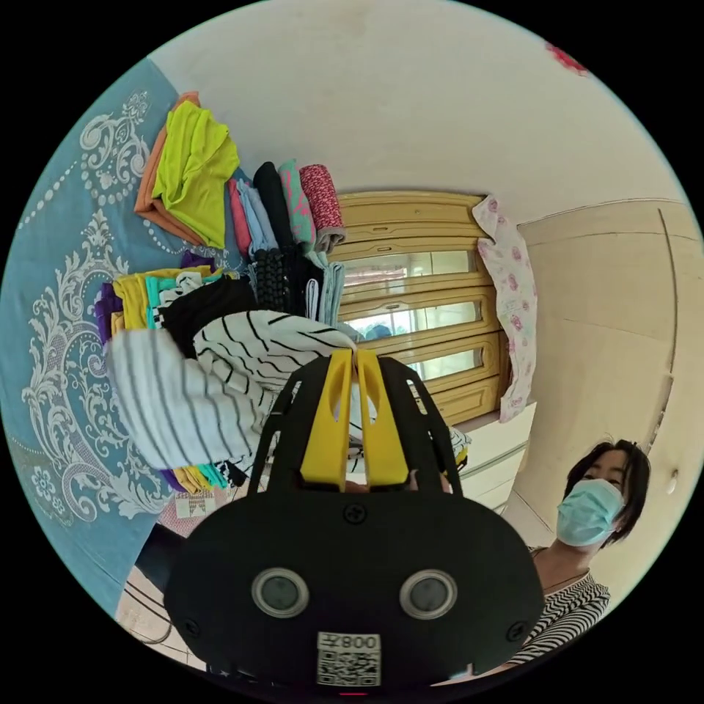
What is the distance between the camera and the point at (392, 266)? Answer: 4.3 ft
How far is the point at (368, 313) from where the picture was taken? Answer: 4.5 ft
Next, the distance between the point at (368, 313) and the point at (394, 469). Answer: 4.4 ft
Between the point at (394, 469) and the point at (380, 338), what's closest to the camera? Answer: the point at (394, 469)
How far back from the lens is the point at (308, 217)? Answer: 2.3 ft
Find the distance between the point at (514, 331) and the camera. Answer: 4.4 ft
